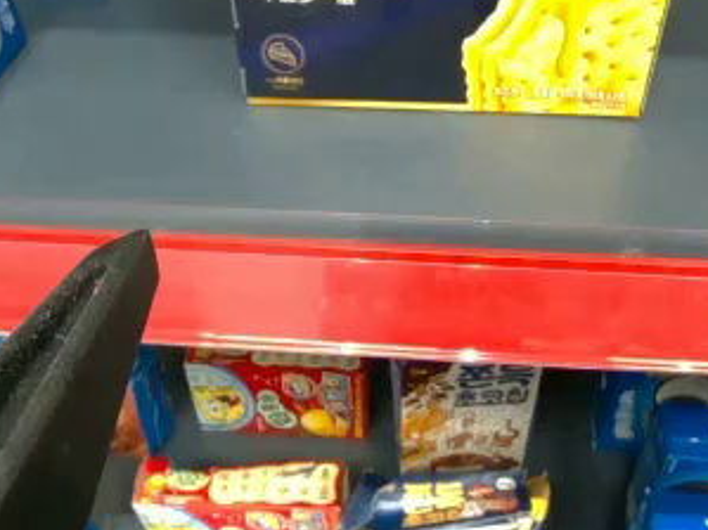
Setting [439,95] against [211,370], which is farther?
[211,370]

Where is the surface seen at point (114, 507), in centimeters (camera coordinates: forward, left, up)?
(60.2, 18.3, -18.7)

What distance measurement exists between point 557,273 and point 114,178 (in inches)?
5.80

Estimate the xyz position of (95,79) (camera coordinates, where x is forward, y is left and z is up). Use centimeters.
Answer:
(31.4, 10.0, 7.2)

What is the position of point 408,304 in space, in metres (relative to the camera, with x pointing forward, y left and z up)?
(0.240, -0.017, -0.012)

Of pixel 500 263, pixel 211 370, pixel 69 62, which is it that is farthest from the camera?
pixel 211 370

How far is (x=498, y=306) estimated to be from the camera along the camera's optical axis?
0.236 m

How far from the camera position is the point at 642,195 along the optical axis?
0.819 ft

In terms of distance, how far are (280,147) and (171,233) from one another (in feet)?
0.165

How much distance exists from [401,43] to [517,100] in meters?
0.046

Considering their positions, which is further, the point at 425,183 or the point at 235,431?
the point at 235,431

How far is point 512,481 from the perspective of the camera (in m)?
0.447

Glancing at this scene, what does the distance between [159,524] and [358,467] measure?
164 mm

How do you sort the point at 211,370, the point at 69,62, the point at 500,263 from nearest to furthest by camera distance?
the point at 500,263
the point at 69,62
the point at 211,370

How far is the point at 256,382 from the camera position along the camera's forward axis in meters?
0.605

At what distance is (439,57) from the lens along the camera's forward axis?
0.890 ft

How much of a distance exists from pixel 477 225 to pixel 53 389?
0.166 m

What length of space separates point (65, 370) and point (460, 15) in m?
0.201

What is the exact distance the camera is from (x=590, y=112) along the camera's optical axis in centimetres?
28.0

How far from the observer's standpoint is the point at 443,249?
0.235m

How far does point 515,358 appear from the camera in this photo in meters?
0.244

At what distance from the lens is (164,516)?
1.727ft

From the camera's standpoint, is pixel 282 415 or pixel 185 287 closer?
pixel 185 287
